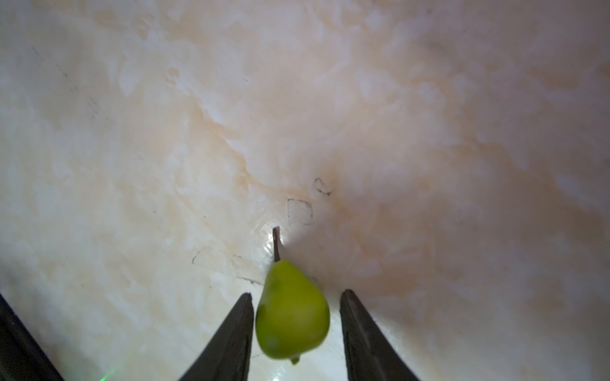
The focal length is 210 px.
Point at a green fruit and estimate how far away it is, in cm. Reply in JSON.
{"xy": [293, 314], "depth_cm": 8.1}
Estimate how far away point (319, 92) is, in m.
0.092
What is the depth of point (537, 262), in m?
0.078
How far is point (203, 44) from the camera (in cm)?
10.5
